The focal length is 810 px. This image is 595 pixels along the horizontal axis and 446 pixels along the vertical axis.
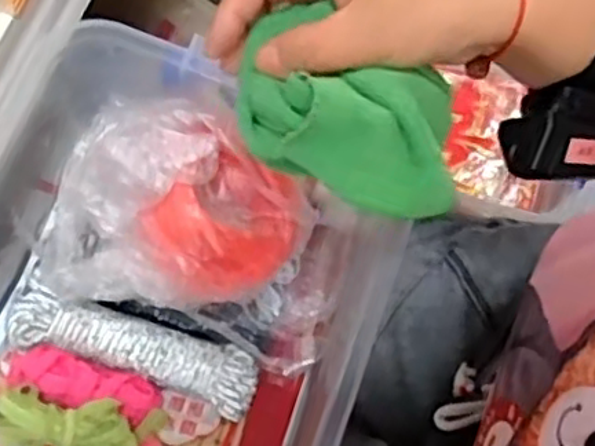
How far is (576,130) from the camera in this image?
0.398 m

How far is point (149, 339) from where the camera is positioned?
1.695 ft

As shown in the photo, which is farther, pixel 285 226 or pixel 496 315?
pixel 496 315

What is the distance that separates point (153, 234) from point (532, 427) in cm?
24.9

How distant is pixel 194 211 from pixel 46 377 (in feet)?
0.448

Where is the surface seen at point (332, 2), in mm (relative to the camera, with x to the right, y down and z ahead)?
(16, -102, 377)

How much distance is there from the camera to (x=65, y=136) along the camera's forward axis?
583 millimetres

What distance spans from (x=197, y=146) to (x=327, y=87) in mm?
122

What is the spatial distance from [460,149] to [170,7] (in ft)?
1.324

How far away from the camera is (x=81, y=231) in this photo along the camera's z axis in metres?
0.470

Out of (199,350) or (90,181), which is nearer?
(90,181)

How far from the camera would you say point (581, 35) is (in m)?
0.385

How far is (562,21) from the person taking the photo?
385mm

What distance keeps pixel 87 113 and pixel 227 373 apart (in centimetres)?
20.9

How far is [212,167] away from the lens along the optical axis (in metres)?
0.471

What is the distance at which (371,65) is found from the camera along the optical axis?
1.235 feet

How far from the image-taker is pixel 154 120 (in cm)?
46.6

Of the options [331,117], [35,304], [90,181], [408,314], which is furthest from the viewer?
[408,314]

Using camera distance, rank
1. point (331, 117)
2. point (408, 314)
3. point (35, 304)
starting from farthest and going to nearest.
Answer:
point (408, 314), point (35, 304), point (331, 117)

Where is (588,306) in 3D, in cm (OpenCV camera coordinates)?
(10.9, 3.1, 30.4)

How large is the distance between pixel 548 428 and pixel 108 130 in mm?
293

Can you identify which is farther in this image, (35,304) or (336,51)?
(35,304)

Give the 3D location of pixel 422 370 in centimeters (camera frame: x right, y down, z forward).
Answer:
(8.9, 10.6, 58.3)
